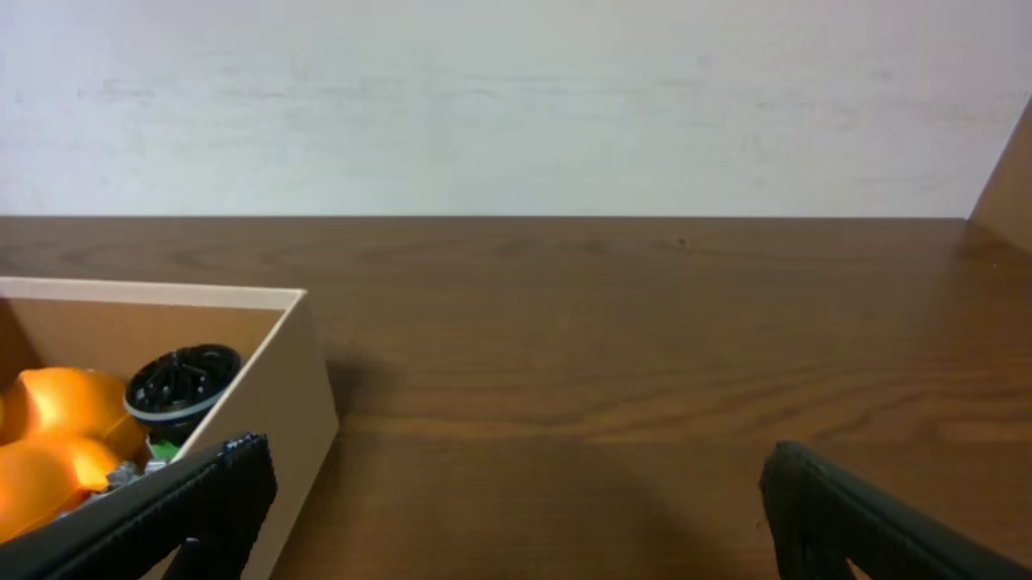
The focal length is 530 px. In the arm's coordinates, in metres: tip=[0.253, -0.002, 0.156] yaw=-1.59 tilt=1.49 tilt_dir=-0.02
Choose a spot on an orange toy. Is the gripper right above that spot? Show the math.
Orange toy: pixel (70, 432)
Where the gripper would land: below the picture
Offset right in the picture ≈ -0.215 m
Offset up in the picture ≈ 0.114 m
Picture right, in the arm's axes = (cos(yaw), sin(yaw)) = (cos(-1.59), sin(-1.59)) = (-0.019, -1.000)
Picture up, in the arm's axes = (-sin(yaw), cos(yaw)) = (1.000, -0.019)
Move = offset right × picture right + offset up × picture up = -0.215 × (-0.019, -1.000) + 0.114 × (1.000, -0.019) = (0.118, 0.213) m
New position = tip + move = (0.253, -0.002) + (0.118, 0.213) = (0.371, 0.211) m
Length of the move = √(0.118² + 0.213²) = 0.244 m
Lined up (within 0.02 m)? 0.244 ≥ 0.02, so no
